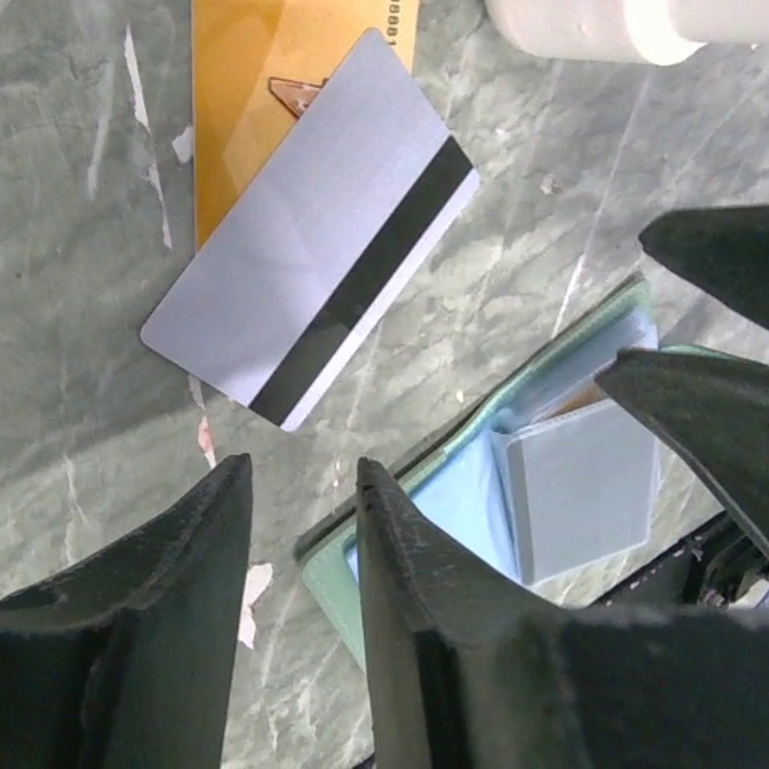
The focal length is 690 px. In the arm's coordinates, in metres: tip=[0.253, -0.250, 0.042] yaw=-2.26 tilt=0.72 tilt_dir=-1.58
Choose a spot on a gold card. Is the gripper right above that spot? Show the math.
Gold card: at (269, 44)
Spot straight below the gripper: (233, 409)
Gap right in the image ≈ 0.011 m
Gap up in the image ≈ 0.083 m
Image right, in the arm's axes = (cos(yaw), sin(yaw)) = (cos(-2.26), sin(-2.26)) = (-0.636, -0.772)
Image up, in the arm's axes = (-sin(yaw), cos(yaw)) = (0.772, -0.636)
Move = gap right * image right + gap up * image up = 0.011 * (-0.636, -0.772) + 0.083 * (0.772, -0.636) = (0.057, -0.061) m
Goal = tip + move = (0.253, -0.250) + (0.057, -0.061) = (0.310, -0.311) m
Distance to move = sqrt(0.057^2 + (-0.061)^2) = 0.083 m
Lined up (within 0.02 m)? 0.083 >= 0.02, so no
